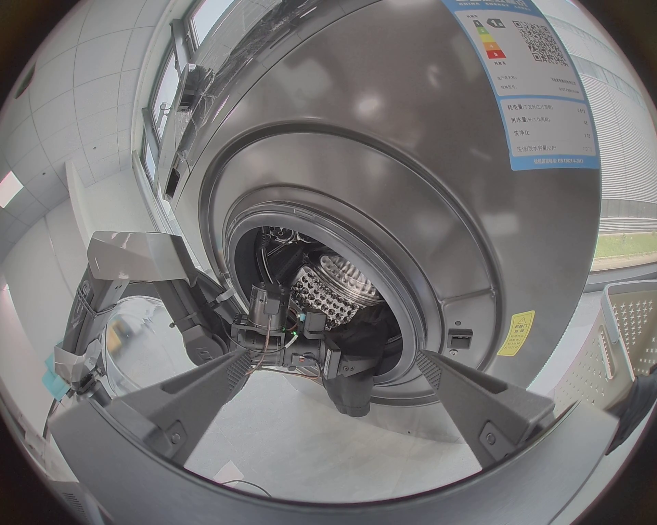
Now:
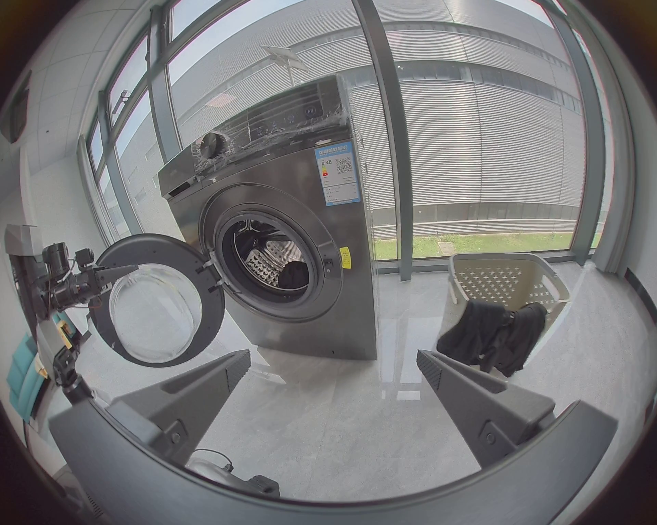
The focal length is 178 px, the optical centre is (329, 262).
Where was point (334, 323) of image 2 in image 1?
[426, 413]
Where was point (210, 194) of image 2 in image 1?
[200, 181]
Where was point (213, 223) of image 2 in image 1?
[219, 235]
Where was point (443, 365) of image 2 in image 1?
on the gripper
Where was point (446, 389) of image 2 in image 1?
on the gripper
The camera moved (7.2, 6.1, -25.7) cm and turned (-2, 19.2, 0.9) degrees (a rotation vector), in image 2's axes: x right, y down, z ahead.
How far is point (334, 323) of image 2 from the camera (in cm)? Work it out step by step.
Match in image 1: (426, 413)
Lens distortion: too large to triangulate
Depth ≈ 53.7 cm
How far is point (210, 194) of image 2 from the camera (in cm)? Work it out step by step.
Match in image 1: (200, 181)
Lens distortion: too large to triangulate
Depth ≈ 37.7 cm
